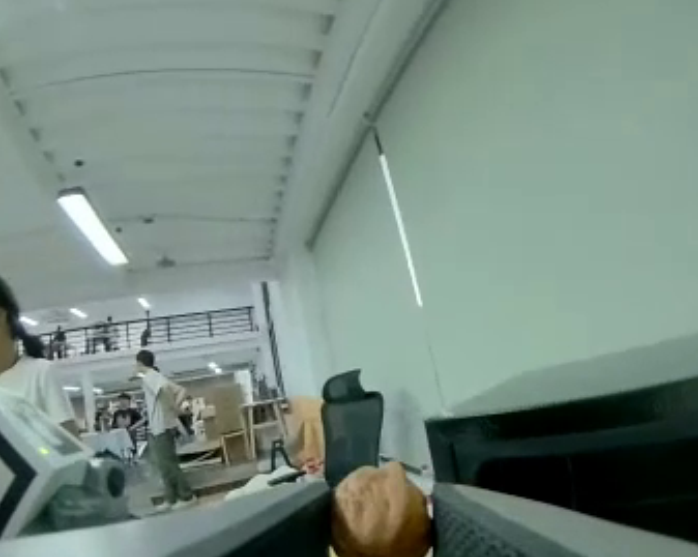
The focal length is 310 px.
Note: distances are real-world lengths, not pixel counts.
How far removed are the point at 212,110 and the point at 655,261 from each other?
8.048ft

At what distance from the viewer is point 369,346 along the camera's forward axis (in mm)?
2156

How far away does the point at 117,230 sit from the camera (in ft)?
9.38

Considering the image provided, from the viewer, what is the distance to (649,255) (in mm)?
571

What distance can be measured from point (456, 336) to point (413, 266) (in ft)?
1.51

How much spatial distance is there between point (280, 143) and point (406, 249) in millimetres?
1517

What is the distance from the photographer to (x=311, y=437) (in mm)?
2865

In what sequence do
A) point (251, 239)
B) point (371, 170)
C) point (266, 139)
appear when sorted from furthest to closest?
point (251, 239)
point (266, 139)
point (371, 170)

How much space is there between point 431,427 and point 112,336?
17.966 ft

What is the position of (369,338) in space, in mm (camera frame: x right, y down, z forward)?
(141, 417, 2149)

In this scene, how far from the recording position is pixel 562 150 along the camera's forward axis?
79.1 cm

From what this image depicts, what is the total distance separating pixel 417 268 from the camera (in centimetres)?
155.8

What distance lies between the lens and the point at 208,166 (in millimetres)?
2497

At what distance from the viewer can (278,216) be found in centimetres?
337.0

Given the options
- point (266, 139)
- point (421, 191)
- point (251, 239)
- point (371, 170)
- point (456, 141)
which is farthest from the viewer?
point (251, 239)

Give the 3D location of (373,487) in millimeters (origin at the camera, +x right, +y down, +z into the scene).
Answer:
(7, 69, 89)

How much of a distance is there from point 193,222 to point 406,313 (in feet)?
8.25

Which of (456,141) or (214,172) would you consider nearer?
(456,141)

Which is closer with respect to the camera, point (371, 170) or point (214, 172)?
point (371, 170)

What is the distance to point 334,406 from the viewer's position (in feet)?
5.96

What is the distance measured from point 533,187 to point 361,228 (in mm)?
1372

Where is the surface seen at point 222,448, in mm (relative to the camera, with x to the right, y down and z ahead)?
(-1730, 2173, 3635)

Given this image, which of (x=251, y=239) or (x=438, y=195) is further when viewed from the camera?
(x=251, y=239)
